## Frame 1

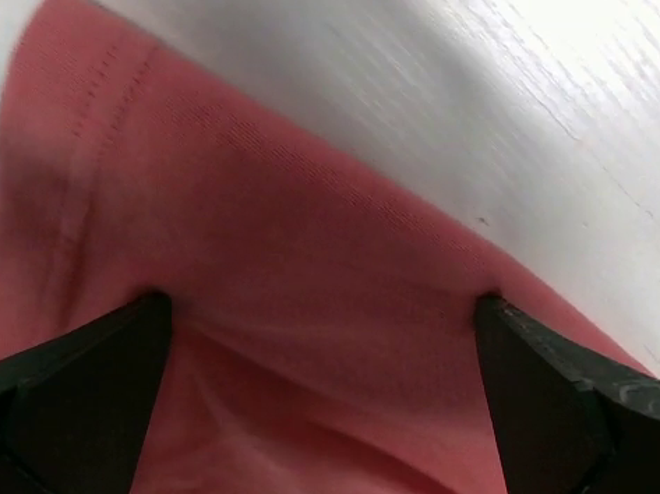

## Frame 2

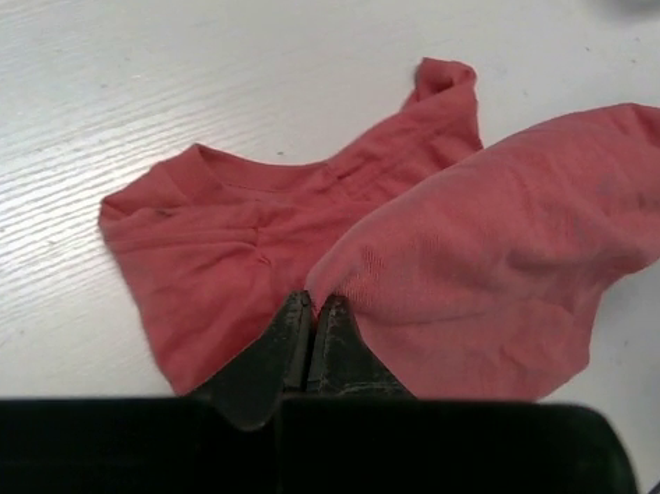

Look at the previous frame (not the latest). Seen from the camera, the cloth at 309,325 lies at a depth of 0.146m.
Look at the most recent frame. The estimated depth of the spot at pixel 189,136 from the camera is 0.310m.
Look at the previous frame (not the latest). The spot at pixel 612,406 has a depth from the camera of 0.075m.
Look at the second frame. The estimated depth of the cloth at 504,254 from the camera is 0.178m.
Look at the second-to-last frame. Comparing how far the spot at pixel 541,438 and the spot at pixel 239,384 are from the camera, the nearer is the spot at pixel 541,438.
